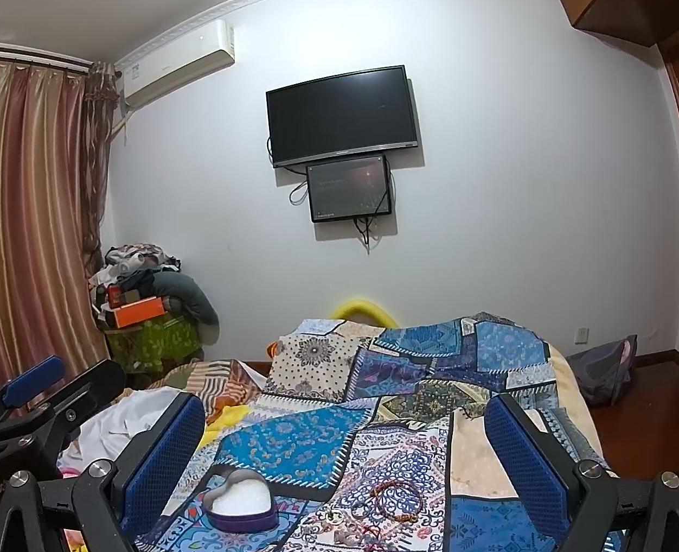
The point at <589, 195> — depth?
Approximately 136.0 cm.
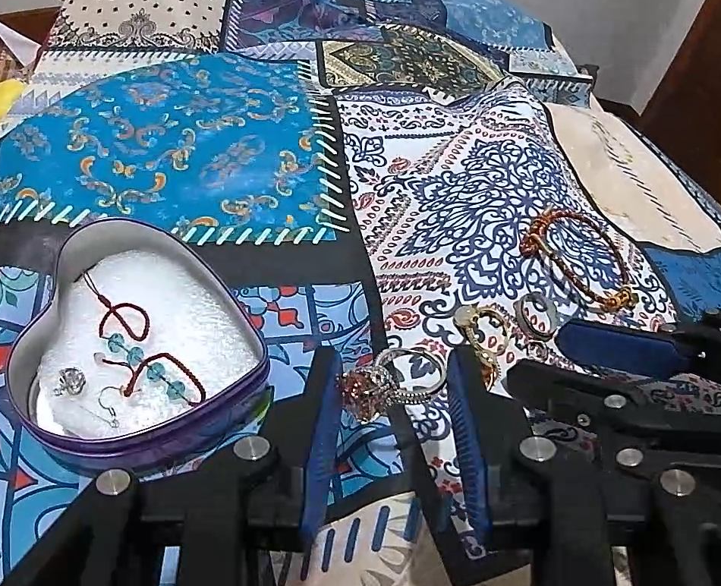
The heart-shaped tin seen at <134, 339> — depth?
Approximately 16.5 cm.
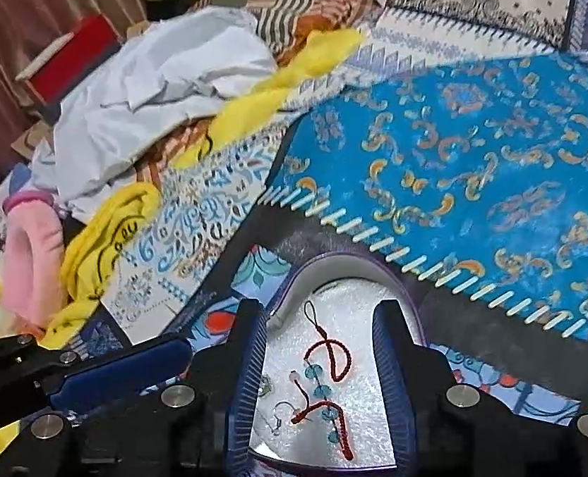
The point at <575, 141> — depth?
Approximately 22.5 cm.
